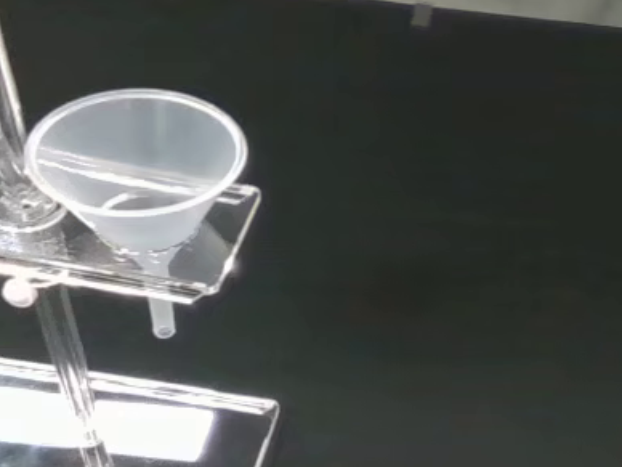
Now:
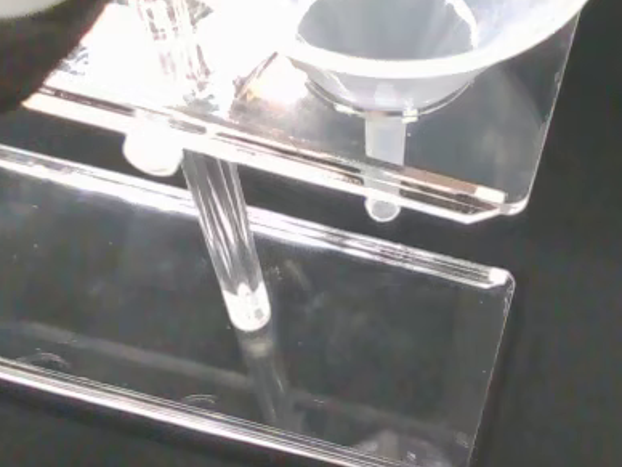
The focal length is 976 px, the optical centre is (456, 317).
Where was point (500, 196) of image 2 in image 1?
[210, 287]
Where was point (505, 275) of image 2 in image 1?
[273, 403]
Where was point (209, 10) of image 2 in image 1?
[55, 210]
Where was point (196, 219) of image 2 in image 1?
[53, 383]
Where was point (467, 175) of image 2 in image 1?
[193, 279]
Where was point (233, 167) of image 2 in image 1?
[73, 316]
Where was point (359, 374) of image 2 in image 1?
out of view
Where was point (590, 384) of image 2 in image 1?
[330, 466]
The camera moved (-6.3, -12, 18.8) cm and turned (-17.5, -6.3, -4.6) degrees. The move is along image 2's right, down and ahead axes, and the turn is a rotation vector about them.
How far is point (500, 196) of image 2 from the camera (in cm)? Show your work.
Same point in image 1: (210, 287)
Lens distortion: small
Without the rotation = (210, 287) rotated by (17.5, 6.3, 4.6) degrees = (326, -37)
Shift in y = -37 − 196 = -233 px
Pixels from centre = -37 − 317 = -354 px
Depth = (focal length × move down − pixels from centre × move ahead) / shift = (976 × (-12) − (-354) × 18.8) / (-233) = (-11712 − (-6655.2)) / (-233) = -5056.8 / (-233) = 21.7 cm
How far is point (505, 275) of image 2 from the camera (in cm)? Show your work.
Same point in image 1: (273, 403)
Lens distortion: small
Without the rotation = (273, 403) rotated by (17.5, 6.3, 4.6) degrees = (386, 91)
Shift in y = 91 − 275 = -184 px
Pixels from centre = 91 − 317 = -226 px
Depth = (focal length × move down − pixels from centre × move ahead) / shift = (976 × (-12) − (-226) × 18.8) / (-184) = (-11712 − (-4248.8)) / (-184) = -7463.2 / (-184) = 40.6 cm
